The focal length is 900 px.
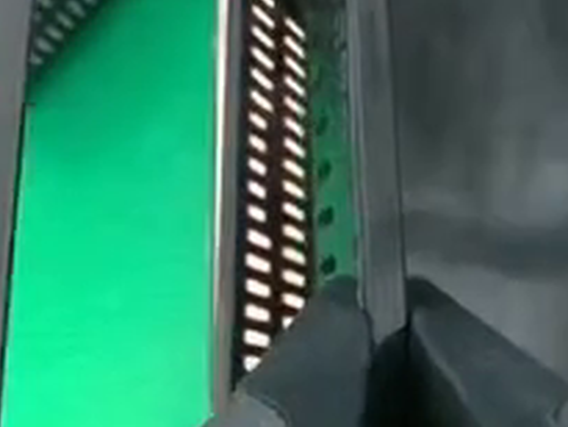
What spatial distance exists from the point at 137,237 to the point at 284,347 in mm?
276

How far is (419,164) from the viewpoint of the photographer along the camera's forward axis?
18.3 centimetres

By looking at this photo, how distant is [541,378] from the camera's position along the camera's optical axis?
0.077m

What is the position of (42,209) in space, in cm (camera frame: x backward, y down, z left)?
(-36.8, -0.2, 9.9)

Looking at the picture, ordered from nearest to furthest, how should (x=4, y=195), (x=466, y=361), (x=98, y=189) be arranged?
(x=466, y=361)
(x=4, y=195)
(x=98, y=189)

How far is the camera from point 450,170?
18.4cm

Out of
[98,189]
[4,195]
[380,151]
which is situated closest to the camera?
[380,151]

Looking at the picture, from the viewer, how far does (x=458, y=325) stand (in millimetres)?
89

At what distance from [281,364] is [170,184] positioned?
0.281 meters

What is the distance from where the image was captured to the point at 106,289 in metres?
0.353

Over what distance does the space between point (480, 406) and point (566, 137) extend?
0.130 meters

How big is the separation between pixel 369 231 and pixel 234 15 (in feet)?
0.559

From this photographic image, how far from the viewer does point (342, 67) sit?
0.111 metres

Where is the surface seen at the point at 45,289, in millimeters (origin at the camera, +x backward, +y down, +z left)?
(-359, 30, 95)

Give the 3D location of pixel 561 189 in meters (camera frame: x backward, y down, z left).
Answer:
(-0.187, -0.005, -0.058)

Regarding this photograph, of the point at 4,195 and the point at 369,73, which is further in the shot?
the point at 4,195

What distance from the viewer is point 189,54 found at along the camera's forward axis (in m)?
0.369

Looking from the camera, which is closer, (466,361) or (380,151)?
(466,361)

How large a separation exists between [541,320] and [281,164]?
10.6 cm

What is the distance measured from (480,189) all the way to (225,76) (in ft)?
0.311

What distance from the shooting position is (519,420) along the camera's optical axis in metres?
0.069

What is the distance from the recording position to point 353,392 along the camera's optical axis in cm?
7.6
